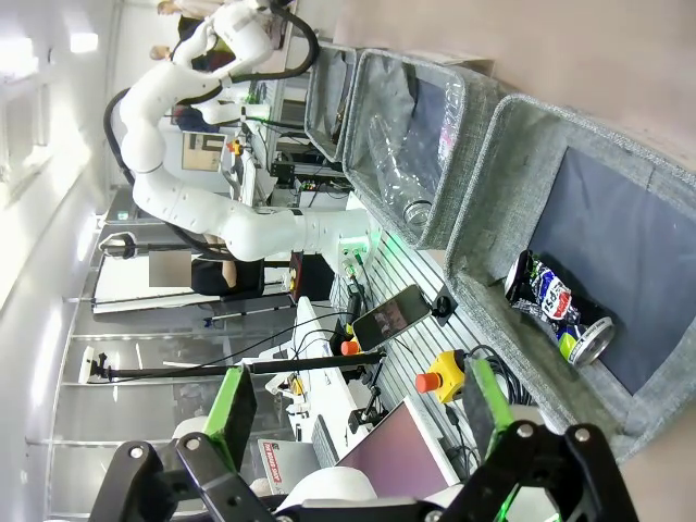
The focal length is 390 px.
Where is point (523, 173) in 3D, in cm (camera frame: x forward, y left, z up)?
(39.3, -19.1, 10.4)

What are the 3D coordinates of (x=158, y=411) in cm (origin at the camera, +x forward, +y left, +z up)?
(281.1, 155.5, -116.5)

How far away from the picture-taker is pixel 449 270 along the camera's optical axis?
43.1cm

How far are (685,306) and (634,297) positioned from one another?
55mm

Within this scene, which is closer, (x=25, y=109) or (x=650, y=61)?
(x=650, y=61)

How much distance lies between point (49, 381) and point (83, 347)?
0.528 meters

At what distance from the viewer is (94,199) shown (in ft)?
13.486

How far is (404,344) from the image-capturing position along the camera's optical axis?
923 millimetres

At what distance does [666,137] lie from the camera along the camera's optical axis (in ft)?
0.829

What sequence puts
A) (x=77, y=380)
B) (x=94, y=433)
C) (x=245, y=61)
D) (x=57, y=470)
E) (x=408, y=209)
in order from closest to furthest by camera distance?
(x=408, y=209) → (x=245, y=61) → (x=57, y=470) → (x=94, y=433) → (x=77, y=380)

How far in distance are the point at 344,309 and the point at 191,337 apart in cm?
282.0

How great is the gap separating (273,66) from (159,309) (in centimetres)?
269.3

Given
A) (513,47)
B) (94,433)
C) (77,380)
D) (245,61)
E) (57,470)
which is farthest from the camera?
(77,380)

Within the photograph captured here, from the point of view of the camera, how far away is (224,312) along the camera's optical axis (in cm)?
391.5

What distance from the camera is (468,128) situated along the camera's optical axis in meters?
0.390

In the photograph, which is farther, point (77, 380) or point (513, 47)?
point (77, 380)

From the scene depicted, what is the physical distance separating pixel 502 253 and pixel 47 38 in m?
3.738

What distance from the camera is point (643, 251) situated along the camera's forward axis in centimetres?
28.1

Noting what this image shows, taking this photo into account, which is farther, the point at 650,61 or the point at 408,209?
the point at 408,209

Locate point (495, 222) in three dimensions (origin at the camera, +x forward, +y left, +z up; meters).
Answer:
(0.428, -0.168, 0.053)

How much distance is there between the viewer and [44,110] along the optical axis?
2443 mm

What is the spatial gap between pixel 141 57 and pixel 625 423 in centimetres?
531.0

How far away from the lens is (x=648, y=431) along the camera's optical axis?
0.682 feet
